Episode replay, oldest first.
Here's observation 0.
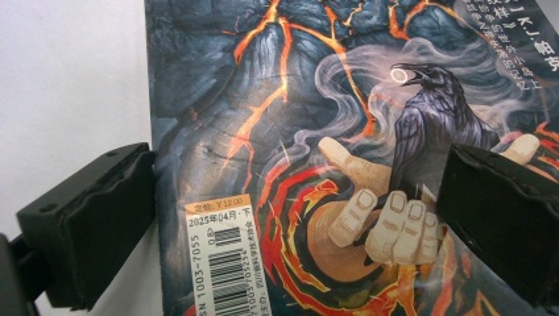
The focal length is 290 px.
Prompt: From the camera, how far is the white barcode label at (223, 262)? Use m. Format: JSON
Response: {"result_m": 0.078}

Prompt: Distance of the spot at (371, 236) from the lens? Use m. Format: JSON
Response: {"result_m": 0.084}

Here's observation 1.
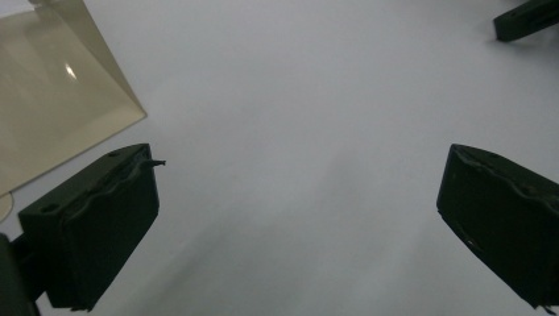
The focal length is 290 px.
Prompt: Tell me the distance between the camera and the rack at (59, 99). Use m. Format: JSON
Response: {"result_m": 0.164}

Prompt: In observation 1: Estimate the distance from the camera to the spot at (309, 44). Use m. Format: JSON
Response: {"result_m": 0.206}

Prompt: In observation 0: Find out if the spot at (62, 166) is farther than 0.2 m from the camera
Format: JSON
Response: {"result": false}

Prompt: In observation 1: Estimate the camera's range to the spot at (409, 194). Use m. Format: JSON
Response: {"result_m": 0.148}

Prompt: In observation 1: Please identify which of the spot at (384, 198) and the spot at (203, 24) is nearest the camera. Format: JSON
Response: {"result": "spot at (384, 198)"}

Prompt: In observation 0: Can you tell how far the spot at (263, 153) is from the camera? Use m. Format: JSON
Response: {"result_m": 0.090}

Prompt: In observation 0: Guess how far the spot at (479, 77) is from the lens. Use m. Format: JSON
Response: {"result_m": 0.109}

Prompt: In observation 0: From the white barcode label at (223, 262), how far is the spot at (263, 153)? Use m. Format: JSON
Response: {"result_m": 0.034}

